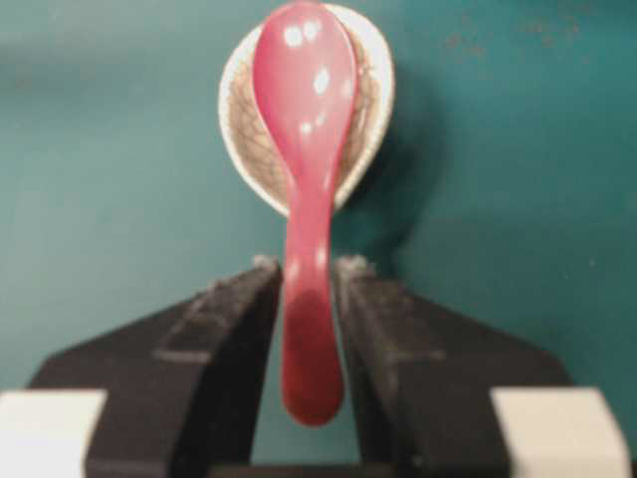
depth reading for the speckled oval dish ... 220 mm
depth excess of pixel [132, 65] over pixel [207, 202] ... 52 mm
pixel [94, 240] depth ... 252 mm
